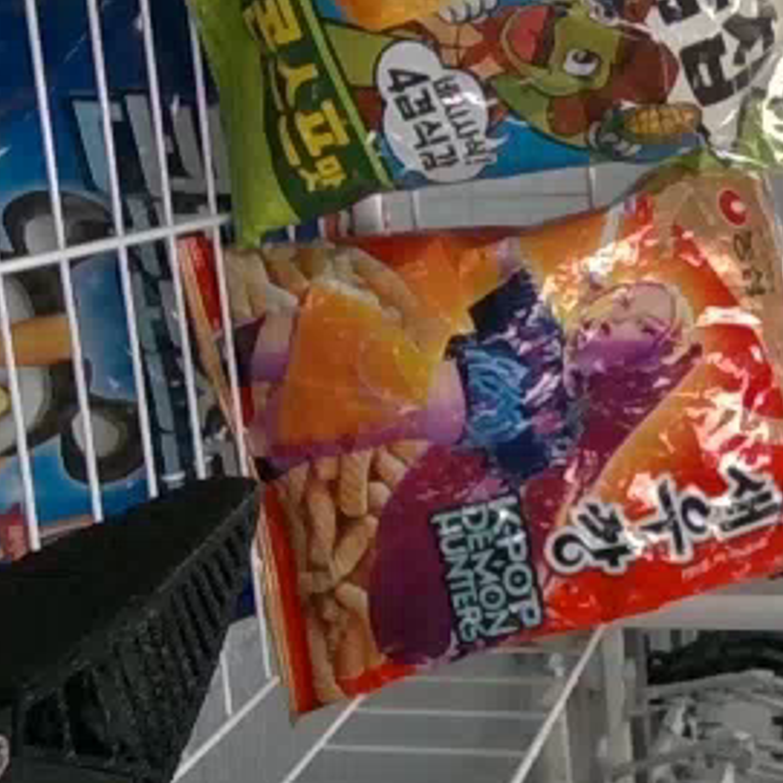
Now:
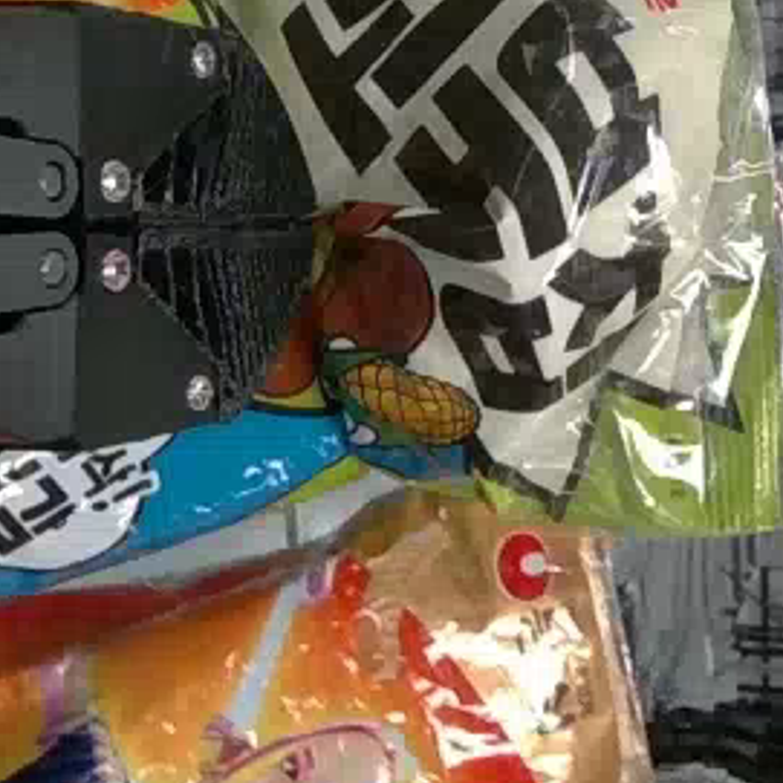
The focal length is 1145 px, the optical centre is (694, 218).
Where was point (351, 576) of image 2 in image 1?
[644, 205]
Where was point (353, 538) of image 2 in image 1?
[641, 187]
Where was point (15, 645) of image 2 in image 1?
[472, 237]
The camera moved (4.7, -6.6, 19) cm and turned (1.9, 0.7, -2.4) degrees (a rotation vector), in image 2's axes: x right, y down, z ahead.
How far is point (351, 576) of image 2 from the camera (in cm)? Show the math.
In image 1: (644, 205)
Lens distortion: small
Corrected for the turn = (644, 205) rotated by (-1.9, -0.7, 2.4) degrees = (630, 241)
Shift in y = 241 - 576 = -335 px
Pixels from centre = 241 - 218 = 23 px
Depth = (focal length * move down - pixels from centre * move ahead) / shift = (1145 * (-6.6) - 23 * 19) / (-335) = (-7557 - 437) / (-335) = -7994 / (-335) = 23.9 cm
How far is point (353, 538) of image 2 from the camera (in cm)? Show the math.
In image 1: (641, 187)
Lens distortion: small
Corrected for the turn = (641, 187) rotated by (-1.9, -0.7, 2.4) degrees = (628, 222)
Shift in y = 222 - 538 = -316 px
Pixels from centre = 222 - 218 = 4 px
Depth = (focal length * move down - pixels from centre * move ahead) / shift = (1145 * (-6.6) - 4 * 19) / (-316) = (-7557 - 76) / (-316) = -7633 / (-316) = 24.2 cm
